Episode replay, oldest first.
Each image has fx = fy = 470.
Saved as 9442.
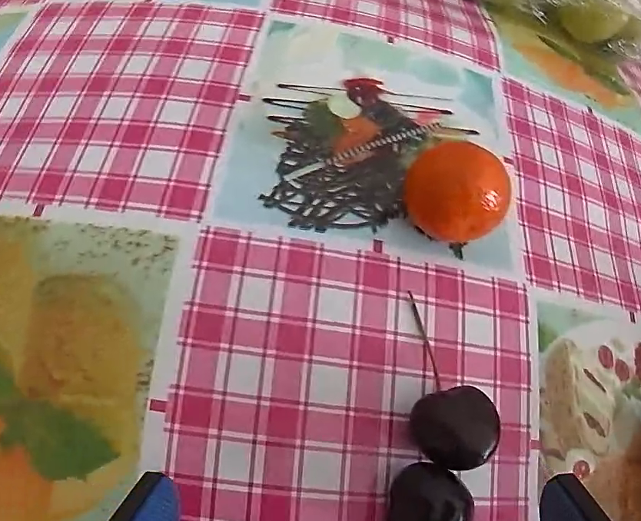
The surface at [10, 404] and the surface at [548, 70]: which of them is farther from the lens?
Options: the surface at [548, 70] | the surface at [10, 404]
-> the surface at [548, 70]
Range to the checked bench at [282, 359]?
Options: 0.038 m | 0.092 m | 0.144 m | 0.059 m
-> 0.144 m
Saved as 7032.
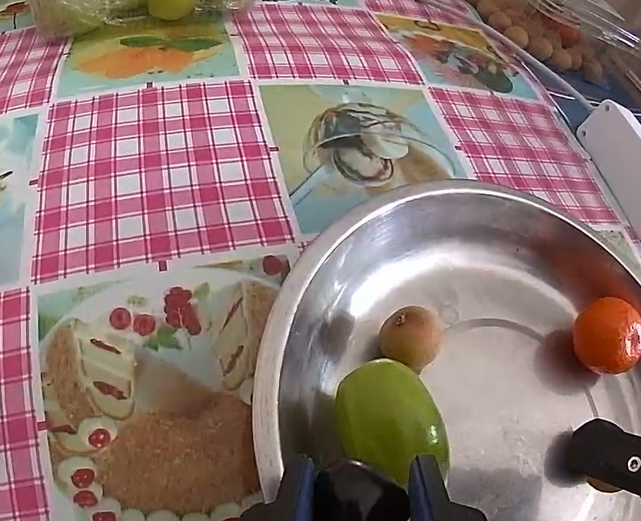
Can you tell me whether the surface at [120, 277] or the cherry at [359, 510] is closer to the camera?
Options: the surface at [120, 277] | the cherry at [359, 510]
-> the cherry at [359, 510]
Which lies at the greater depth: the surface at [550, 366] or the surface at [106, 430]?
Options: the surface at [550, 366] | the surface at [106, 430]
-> the surface at [550, 366]
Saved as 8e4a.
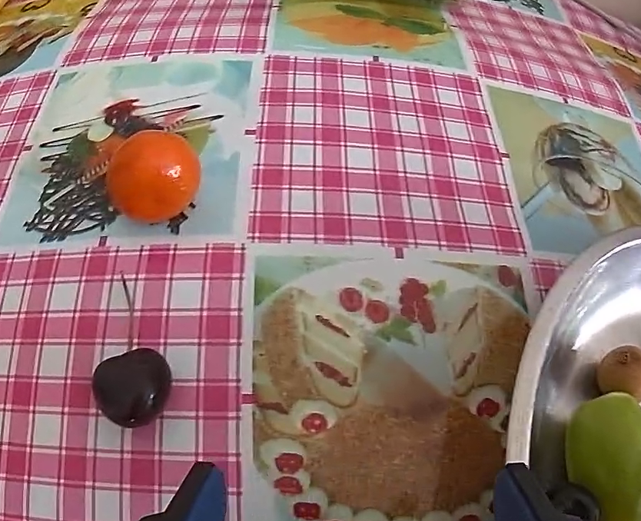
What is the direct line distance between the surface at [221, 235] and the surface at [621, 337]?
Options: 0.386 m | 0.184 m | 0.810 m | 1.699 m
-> 0.184 m
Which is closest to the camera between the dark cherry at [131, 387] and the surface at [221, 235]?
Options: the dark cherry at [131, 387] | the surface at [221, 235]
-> the dark cherry at [131, 387]
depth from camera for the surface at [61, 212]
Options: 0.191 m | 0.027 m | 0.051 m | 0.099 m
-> 0.191 m
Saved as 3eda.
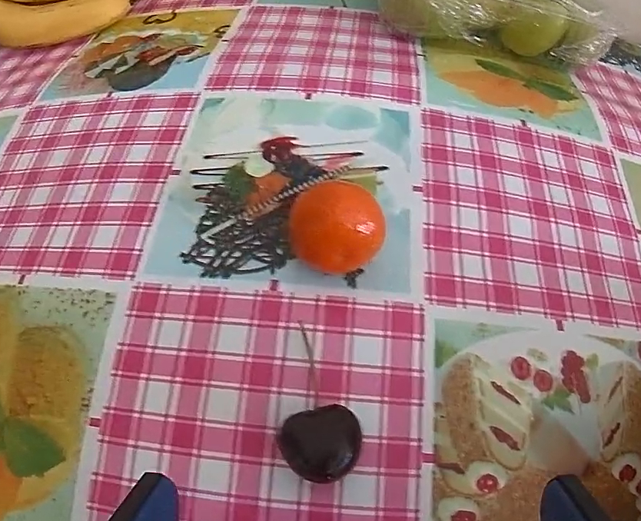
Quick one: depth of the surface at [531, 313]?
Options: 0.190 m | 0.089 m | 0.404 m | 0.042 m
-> 0.190 m
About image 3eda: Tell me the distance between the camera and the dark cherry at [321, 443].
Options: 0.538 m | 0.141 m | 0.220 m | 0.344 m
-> 0.141 m
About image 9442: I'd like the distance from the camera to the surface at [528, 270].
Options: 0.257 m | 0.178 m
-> 0.178 m
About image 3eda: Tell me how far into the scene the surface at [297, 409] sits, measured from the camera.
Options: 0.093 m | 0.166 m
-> 0.166 m
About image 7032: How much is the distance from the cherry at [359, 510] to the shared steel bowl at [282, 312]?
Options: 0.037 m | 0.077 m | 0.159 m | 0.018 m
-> 0.077 m
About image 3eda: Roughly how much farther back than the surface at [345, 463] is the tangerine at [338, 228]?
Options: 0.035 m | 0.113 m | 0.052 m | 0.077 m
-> 0.035 m
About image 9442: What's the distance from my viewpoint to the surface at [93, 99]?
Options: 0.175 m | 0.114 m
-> 0.175 m
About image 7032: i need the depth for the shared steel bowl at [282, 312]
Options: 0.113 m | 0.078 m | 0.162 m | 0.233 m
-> 0.162 m
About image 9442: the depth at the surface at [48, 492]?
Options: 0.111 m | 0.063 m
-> 0.111 m
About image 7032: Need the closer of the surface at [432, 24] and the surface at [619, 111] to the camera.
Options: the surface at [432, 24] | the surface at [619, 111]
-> the surface at [619, 111]
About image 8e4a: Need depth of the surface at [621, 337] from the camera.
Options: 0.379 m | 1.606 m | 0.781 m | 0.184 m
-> 0.184 m
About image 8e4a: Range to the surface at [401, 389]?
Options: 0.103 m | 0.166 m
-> 0.166 m
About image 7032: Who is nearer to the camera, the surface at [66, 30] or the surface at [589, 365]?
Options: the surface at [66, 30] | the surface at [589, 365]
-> the surface at [589, 365]
